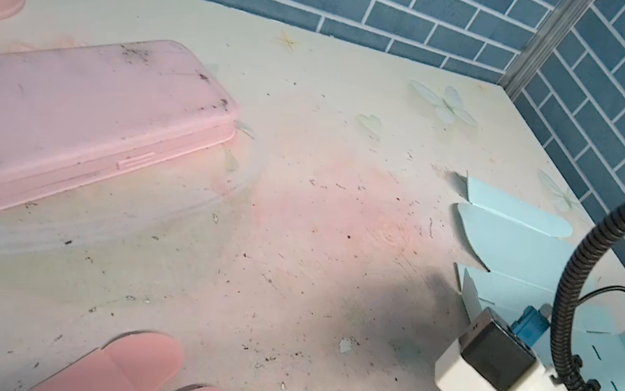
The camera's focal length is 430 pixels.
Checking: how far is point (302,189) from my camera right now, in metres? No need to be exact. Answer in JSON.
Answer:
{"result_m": 0.41}
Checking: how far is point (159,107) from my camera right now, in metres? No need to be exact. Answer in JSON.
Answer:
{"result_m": 0.37}
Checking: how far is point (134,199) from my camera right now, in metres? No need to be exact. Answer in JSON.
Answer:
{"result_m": 0.34}
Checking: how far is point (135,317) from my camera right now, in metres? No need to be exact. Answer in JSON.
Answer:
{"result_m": 0.28}
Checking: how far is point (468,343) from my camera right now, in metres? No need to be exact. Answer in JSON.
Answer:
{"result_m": 0.19}
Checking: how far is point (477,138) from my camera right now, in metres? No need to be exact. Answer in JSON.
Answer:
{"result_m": 0.64}
